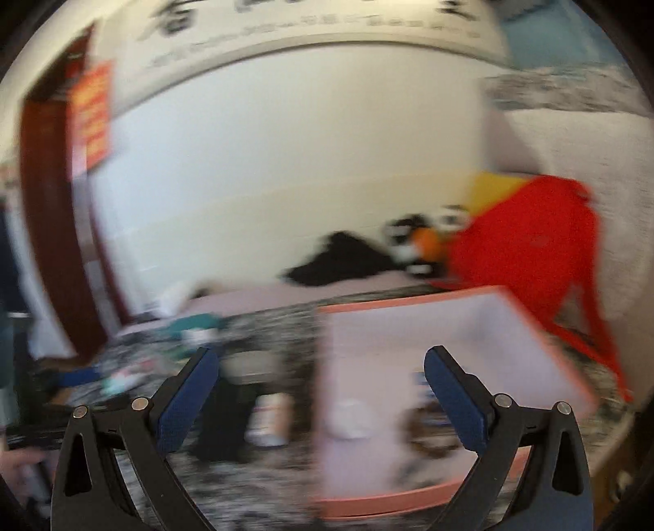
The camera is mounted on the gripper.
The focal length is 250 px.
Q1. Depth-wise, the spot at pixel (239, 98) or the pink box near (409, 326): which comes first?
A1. the pink box near (409, 326)

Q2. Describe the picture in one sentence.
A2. A blurry wide-angle view from behind two dark gripper jaws shows a cluttered speckled surface with an open pink-edged box, a red bag and other small items against a pale wall.

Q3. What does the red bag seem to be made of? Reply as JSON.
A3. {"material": "fabric"}

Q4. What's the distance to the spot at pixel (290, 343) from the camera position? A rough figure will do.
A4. 57 centimetres

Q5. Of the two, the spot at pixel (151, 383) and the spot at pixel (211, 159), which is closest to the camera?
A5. the spot at pixel (151, 383)

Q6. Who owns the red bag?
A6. Can't tell from the photo.

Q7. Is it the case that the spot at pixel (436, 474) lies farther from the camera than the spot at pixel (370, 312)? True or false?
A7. false

